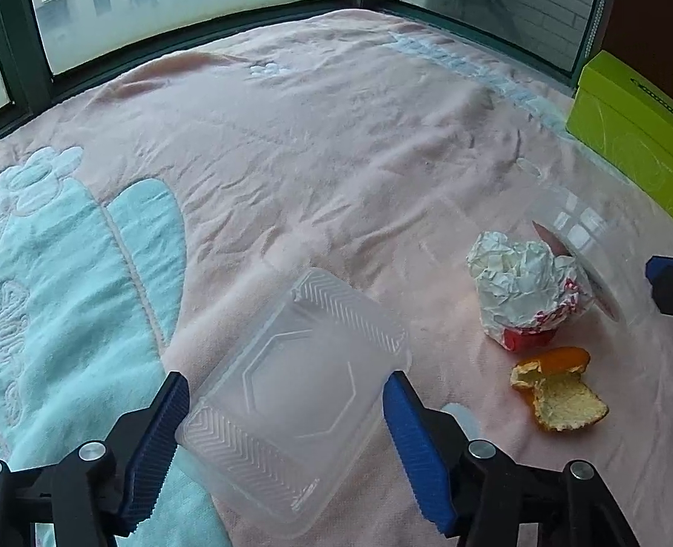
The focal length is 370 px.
Estimate the extra distance from the camera to pixel (144, 276) compared with pixel (183, 432). Use mm. A rough figure will do. 78
Work out how far pixel (46, 99) is from the camera's viewpoint. Use mm. A rough figure will do. 286
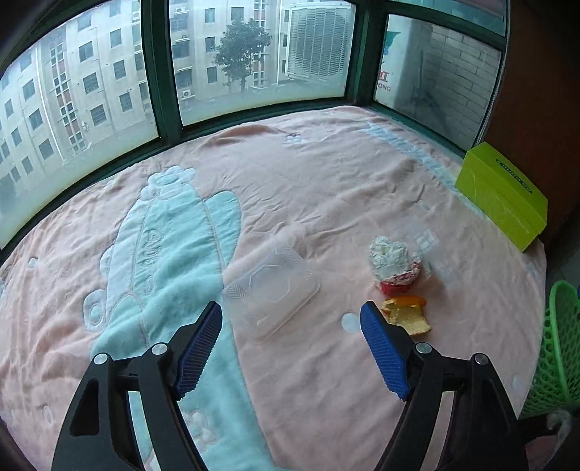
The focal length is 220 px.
Work out how far pixel (155, 265) is from the camera's viewpoint. Use mm. A rough figure will do. 218
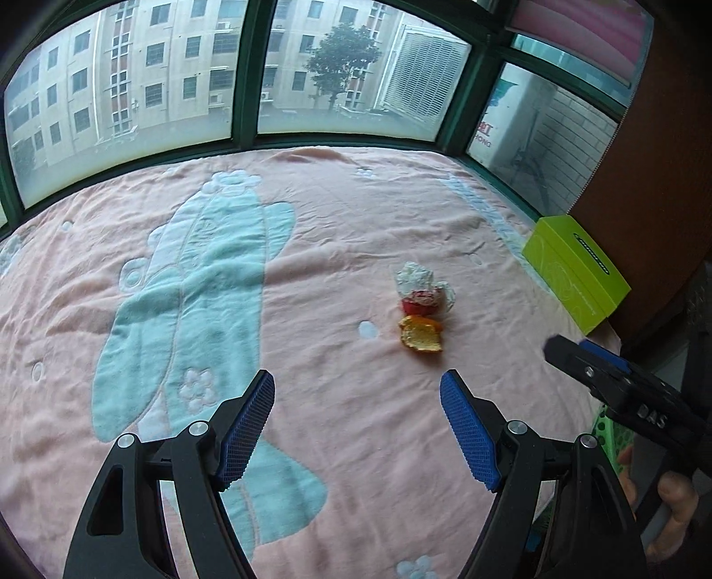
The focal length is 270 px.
Work out how far pixel (227, 316) is from the camera's viewpoint. Use mm. A rough figure will do. 242
